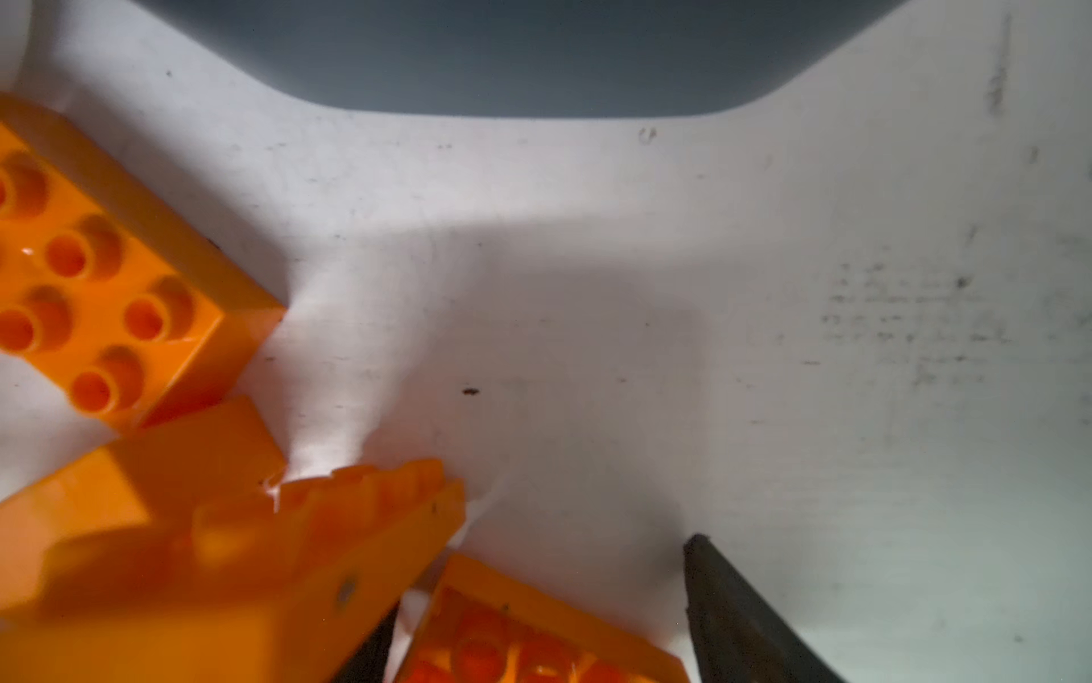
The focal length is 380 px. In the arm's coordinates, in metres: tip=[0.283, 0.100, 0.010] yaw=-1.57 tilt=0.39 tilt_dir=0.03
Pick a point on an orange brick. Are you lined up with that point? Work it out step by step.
Orange brick: at (532, 639)
Going straight down, the gripper lands at: (545, 549)
Error right in the picture ≈ -0.003 m
Error up in the picture ≈ -0.015 m
Picture right, in the arm's axes = (cos(yaw), sin(yaw)) = (cos(-1.57), sin(-1.57)) = (0.001, -1.000)
Picture up, in the arm's axes = (-sin(yaw), cos(yaw)) = (1.000, 0.001)
Move = error right × picture right + error up × picture up = -0.003 × (0.001, -1.000) + (-0.015) × (1.000, 0.001) = (-0.015, 0.003) m
New position = tip + move = (0.283, 0.100) + (-0.015, 0.003) = (0.268, 0.103) m
Length of the move = √((-0.015)² + 0.003²) = 0.015 m
Lined up (within 0.02 m)? 0.015 < 0.02, so yes
